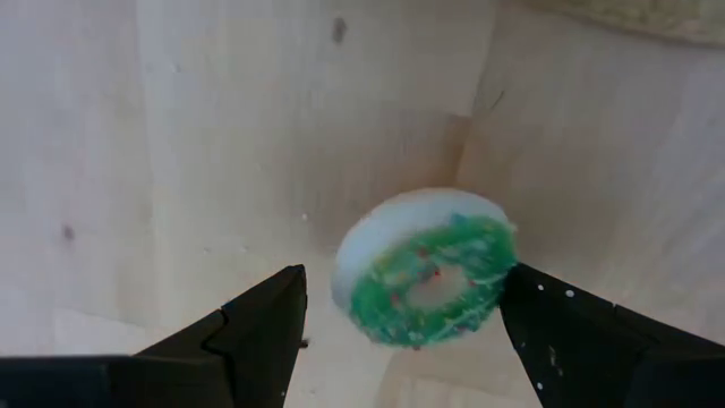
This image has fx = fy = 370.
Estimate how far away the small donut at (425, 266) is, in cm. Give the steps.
Real span ≈ 4.6 cm
Opposite edges: (335, 268), (511, 268)
Apparent span = 511 - 335 = 176 px
Depth = focal length · real span / apparent span = 370 · 4.6 / 176 = 9.7 cm
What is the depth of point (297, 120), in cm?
10.2
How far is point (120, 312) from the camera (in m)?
0.139
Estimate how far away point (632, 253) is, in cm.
10.4
